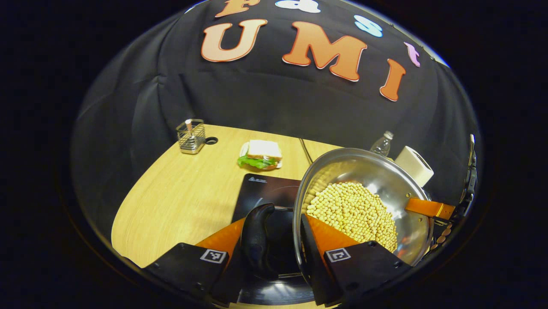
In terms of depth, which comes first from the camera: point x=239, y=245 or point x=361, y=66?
Point x=239, y=245
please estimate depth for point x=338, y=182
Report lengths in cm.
23.0cm
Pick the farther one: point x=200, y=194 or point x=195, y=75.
Point x=195, y=75
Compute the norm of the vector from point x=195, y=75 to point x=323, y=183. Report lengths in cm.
79.1cm
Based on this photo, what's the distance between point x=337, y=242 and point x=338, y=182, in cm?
17.1cm
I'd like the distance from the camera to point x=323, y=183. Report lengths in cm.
21.6cm
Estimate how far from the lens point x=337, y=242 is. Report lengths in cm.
7.6cm
